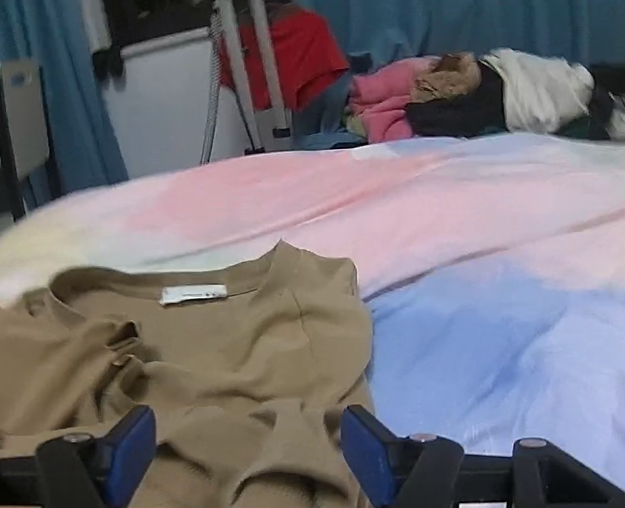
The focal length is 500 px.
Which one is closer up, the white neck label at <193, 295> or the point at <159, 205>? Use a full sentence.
Depth-wise, of the white neck label at <193, 295> and the point at <159, 205>, the nearer is the white neck label at <193, 295>.

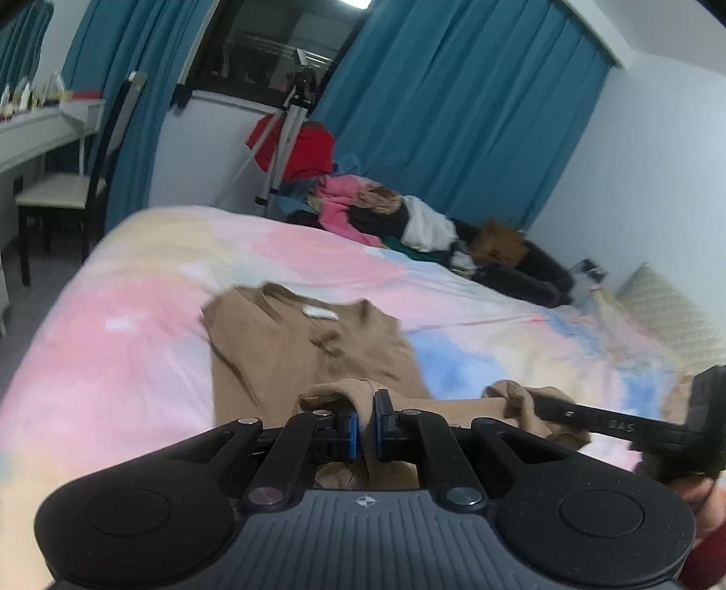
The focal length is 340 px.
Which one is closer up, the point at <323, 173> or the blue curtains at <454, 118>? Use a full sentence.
Depth-wise, of the point at <323, 173> and the blue curtains at <454, 118>, the nearer is the point at <323, 173>.

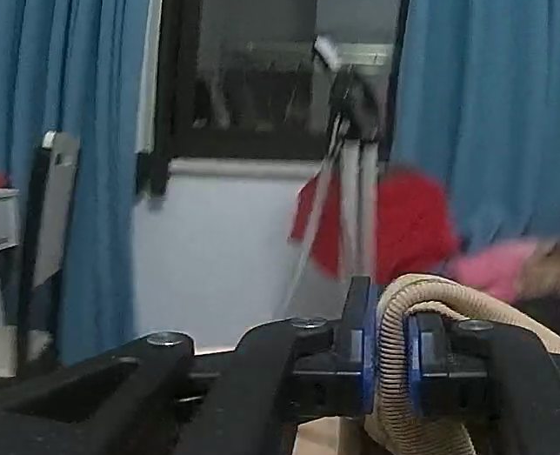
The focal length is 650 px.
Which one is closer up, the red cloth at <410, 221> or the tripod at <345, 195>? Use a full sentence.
Depth-wise, of the red cloth at <410, 221> and the tripod at <345, 195>, the nearer is the tripod.

